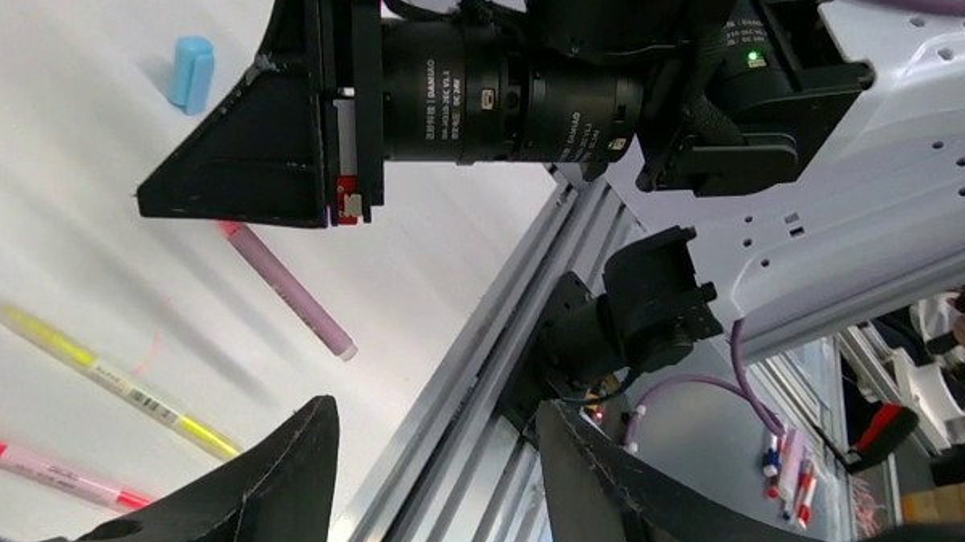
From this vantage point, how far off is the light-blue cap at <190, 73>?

0.378 metres.

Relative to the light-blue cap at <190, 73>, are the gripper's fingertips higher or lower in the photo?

Lower.

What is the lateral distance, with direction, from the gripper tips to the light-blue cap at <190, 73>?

0.159 metres left.

